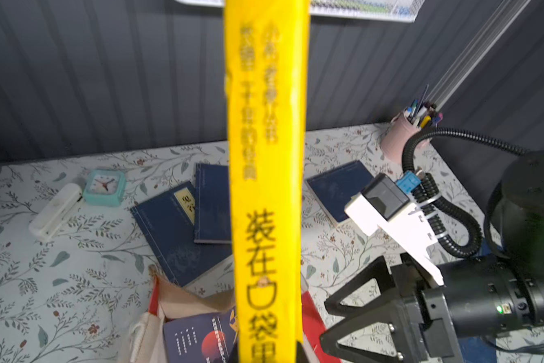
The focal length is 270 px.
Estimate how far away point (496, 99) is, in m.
0.71
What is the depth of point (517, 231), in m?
0.17
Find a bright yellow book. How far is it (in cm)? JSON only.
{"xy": [267, 145], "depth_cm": 5.3}
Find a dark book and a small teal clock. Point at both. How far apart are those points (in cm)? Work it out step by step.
Dark book: pixel (200, 344), depth ≈ 39.5 cm
Small teal clock: pixel (105, 186), depth ≈ 53.6 cm
Difference in the image plane ≈ 31.0 cm
Depth difference = 53.6 − 39.5 = 14.1 cm
Straight-line distance = √(difference in the image plane² + depth difference²) = √(31.0² + 14.1²) = 34.1 cm
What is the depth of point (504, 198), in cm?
17.5
